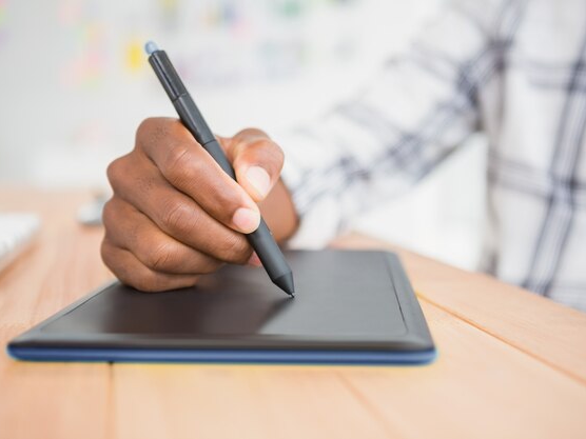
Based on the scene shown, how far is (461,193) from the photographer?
10.3 ft

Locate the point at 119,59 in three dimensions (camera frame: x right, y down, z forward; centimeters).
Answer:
(-81, -75, 272)

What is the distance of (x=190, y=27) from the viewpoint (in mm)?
2789

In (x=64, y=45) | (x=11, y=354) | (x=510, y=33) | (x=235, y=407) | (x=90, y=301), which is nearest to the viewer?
(x=235, y=407)

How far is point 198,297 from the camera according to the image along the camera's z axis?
0.37m

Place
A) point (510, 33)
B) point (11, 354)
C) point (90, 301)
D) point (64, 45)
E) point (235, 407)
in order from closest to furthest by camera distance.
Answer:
point (235, 407) → point (11, 354) → point (90, 301) → point (510, 33) → point (64, 45)

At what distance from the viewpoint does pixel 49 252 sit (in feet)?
1.91

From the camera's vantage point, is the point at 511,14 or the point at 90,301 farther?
the point at 511,14

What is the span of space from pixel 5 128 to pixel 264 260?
268 centimetres

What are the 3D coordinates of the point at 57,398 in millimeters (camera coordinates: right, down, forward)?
(-100, 76, 247)

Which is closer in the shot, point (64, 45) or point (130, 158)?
point (130, 158)

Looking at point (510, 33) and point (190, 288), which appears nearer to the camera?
point (190, 288)

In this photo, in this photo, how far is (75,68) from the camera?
2.66 metres

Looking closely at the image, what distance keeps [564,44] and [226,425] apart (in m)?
0.67

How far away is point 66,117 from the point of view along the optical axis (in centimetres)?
272

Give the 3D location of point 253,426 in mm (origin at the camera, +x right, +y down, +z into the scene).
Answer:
(-15, 80, 225)

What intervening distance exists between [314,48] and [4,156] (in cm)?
157

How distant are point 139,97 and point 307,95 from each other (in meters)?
0.82

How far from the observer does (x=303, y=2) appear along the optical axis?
9.43 ft

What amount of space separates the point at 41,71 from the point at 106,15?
0.39 m

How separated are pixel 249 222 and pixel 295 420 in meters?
0.15

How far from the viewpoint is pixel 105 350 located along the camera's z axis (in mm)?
282

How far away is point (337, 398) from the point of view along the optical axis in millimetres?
247
